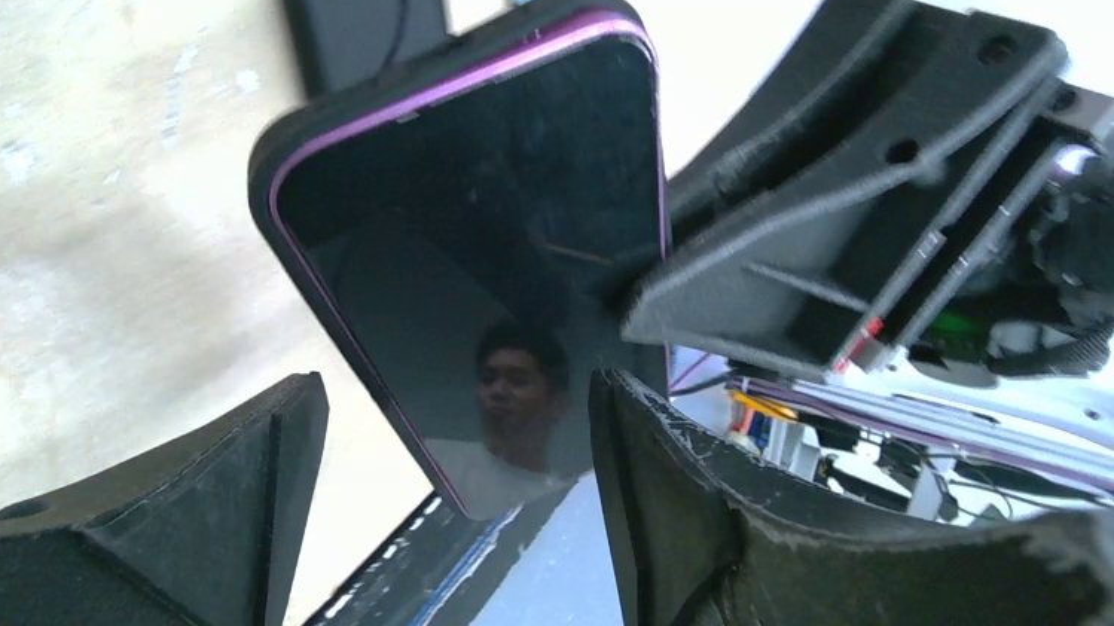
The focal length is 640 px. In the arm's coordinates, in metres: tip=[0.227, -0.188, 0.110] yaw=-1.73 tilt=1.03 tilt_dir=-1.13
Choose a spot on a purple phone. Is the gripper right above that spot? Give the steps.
Purple phone: at (467, 223)
Spot straight below the gripper: (457, 382)
Gap right in the image ≈ -0.011 m
Gap up in the image ≈ 0.042 m
Image right, in the arm's axes = (cos(yaw), sin(yaw)) = (cos(-1.73), sin(-1.73)) = (-0.159, -0.987)
Image up, in the arm's axes = (-sin(yaw), cos(yaw)) = (0.987, -0.159)
Move = gap right × image right + gap up × image up = -0.011 × (-0.159, -0.987) + 0.042 × (0.987, -0.159) = (0.043, 0.004) m
New position = tip + move = (0.227, -0.188) + (0.043, 0.004) = (0.270, -0.184) m
Length of the move = √(0.043² + 0.004²) = 0.043 m
Lined up (within 0.02 m)? 0.043 ≥ 0.02, so no
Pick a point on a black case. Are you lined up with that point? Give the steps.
Black case: at (481, 45)
Spot straight below the gripper: (457, 382)
Gap right in the image ≈ -0.016 m, ignoring height (the point only appears right of the landing spot because of the viewpoint)
Gap up in the image ≈ 0.073 m
Image right, in the arm's axes = (cos(yaw), sin(yaw)) = (cos(-1.73), sin(-1.73)) = (-0.159, -0.987)
Image up, in the arm's axes = (-sin(yaw), cos(yaw)) = (0.987, -0.159)
Move = gap right × image right + gap up × image up = -0.016 × (-0.159, -0.987) + 0.073 × (0.987, -0.159) = (0.075, 0.004) m
New position = tip + move = (0.227, -0.188) + (0.075, 0.004) = (0.302, -0.184) m
Length of the move = √(0.075² + 0.004²) = 0.075 m
Lined up (within 0.02 m)? 0.075 ≥ 0.02, so no
